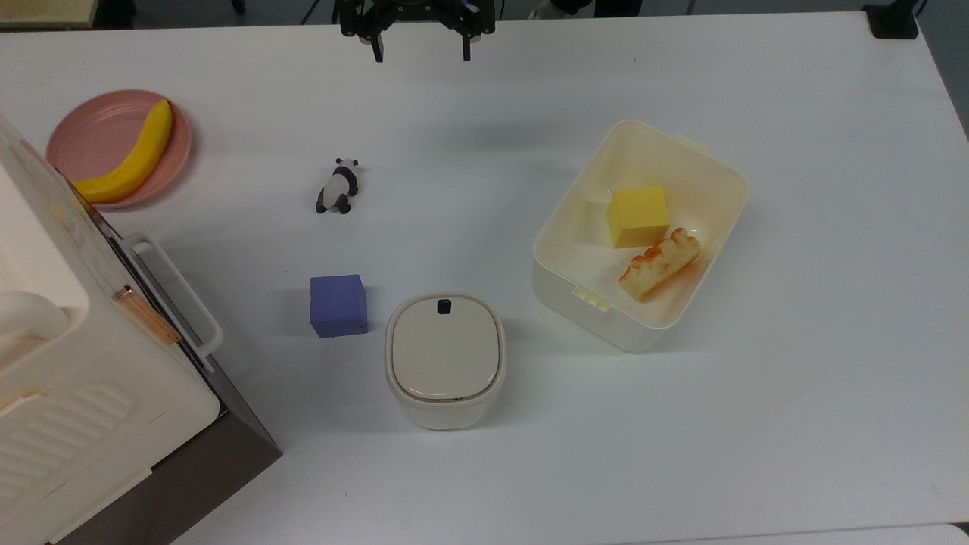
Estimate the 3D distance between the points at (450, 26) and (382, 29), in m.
0.065
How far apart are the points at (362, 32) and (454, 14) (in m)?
0.093
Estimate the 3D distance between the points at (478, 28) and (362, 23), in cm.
11.4
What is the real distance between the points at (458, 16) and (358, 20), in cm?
10.0
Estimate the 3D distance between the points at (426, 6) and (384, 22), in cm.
4.8
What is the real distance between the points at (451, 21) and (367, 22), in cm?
8.8
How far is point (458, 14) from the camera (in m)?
0.651
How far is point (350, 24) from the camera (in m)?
0.653
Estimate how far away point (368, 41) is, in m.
0.685
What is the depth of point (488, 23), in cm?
65.4
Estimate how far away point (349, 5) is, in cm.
63.0
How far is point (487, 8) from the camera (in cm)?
63.5
